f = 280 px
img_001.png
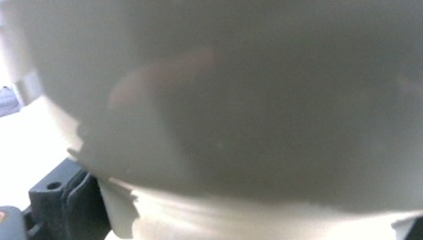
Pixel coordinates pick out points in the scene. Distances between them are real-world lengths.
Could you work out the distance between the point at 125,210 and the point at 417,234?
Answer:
The estimated distance from the point at 417,234 to the point at 125,210 is 0.080 m.
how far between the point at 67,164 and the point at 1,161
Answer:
In the real scene, the point at 67,164 and the point at 1,161 are separated by 0.320 m, point to point.
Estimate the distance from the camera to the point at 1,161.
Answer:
In this image, the depth of the point at 1,161 is roughly 0.327 m.
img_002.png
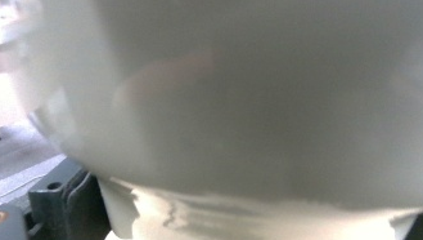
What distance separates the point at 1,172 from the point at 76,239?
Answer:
The actual distance between the point at 1,172 and the point at 76,239 is close to 1.885 m.
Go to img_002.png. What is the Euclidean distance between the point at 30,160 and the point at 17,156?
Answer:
The estimated distance from the point at 17,156 to the point at 30,160 is 0.107 m.
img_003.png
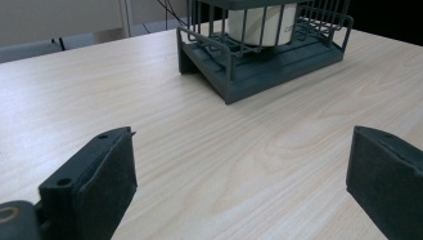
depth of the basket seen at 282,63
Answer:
The camera sees the basket seen at 282,63 at a depth of 0.361 m.
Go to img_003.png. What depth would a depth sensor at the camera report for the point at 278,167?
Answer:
The point at 278,167 appears at a camera distance of 0.225 m.
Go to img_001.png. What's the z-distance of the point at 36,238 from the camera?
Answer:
The depth of the point at 36,238 is 0.065 m.
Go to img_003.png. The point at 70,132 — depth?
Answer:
Measured from the camera, the point at 70,132 is 0.255 m away.
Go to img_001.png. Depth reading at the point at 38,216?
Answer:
The camera depth at the point at 38,216 is 0.069 m.
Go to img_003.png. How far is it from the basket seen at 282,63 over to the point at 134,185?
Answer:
The vector from the basket seen at 282,63 to the point at 134,185 has a length of 0.301 m.
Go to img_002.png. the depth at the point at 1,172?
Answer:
Seen from the camera, the point at 1,172 lies at a depth of 1.565 m.
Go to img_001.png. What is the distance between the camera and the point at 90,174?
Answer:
The z-distance from the camera to the point at 90,174 is 0.076 m.
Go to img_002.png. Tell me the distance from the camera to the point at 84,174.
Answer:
The camera's distance to the point at 84,174 comes out to 0.078 m.
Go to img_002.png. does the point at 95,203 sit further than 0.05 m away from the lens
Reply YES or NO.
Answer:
YES
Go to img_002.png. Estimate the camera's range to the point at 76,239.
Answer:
From the lens, the point at 76,239 is about 0.072 m away.
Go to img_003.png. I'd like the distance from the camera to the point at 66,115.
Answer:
The picture puts the point at 66,115 at a depth of 0.277 m.
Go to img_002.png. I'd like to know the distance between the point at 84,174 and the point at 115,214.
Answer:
The 3D distance between the point at 84,174 and the point at 115,214 comes to 0.016 m.
